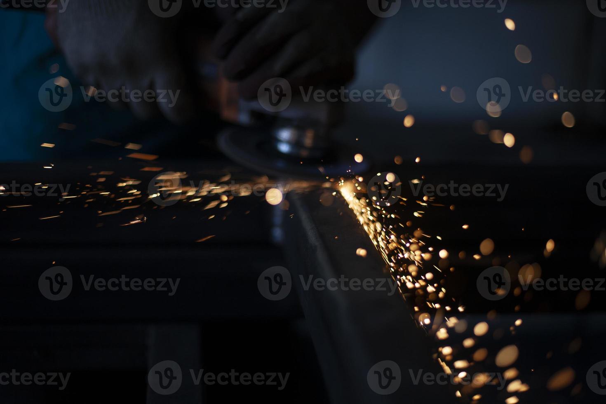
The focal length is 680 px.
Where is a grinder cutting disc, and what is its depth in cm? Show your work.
Position in the image: (280, 162)
Opposite edges: (217, 142), (367, 171)
Span in pixels = sqrt((367 - 217)^2 + (171 - 142)^2) = 153 px
Physical span ≈ 12.3 cm
Depth = focal length * physical span / span in pixels = 680 * 12.3 / 153 = 54.7 cm
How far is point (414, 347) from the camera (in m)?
0.335
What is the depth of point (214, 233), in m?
0.445
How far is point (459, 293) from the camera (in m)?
0.479
